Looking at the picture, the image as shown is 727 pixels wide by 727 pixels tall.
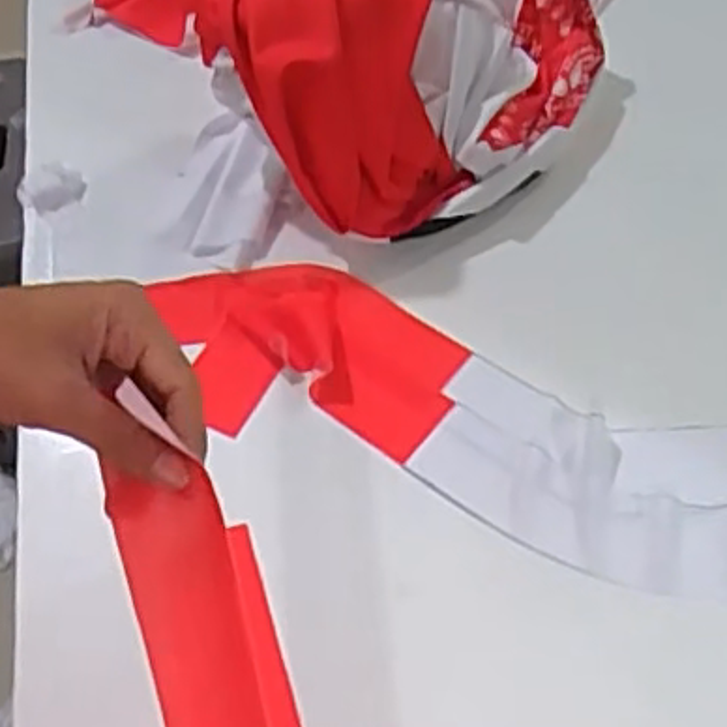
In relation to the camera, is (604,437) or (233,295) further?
(233,295)

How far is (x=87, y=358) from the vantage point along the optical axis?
16.95 inches

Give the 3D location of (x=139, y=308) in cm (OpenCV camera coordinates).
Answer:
(-9.6, -2.4, 44.4)

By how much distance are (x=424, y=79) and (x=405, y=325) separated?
6.82 inches

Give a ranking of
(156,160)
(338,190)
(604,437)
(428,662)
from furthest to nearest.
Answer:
(156,160) → (338,190) → (604,437) → (428,662)

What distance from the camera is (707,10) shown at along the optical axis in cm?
86.9

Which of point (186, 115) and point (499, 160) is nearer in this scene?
point (499, 160)

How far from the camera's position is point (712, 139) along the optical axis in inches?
31.89

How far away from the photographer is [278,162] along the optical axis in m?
0.774

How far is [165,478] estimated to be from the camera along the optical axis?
424 mm

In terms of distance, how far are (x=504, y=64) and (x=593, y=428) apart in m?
0.268

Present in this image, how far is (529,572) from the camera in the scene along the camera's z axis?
630 mm

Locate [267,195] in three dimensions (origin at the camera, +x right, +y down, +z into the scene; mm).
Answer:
(-74, -128, 787)

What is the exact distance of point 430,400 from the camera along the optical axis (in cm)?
69.4

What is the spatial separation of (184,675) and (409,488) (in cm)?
24.4

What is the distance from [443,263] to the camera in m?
0.755

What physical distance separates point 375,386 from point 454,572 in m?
0.138

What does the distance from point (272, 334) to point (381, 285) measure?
8.9cm

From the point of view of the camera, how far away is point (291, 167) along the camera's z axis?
0.740m

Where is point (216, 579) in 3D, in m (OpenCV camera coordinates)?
(-0.061, 0.090, 0.438)

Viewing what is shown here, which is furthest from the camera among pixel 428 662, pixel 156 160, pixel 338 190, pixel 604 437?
pixel 156 160

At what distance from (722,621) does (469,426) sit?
0.187 metres

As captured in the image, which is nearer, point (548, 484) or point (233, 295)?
point (548, 484)
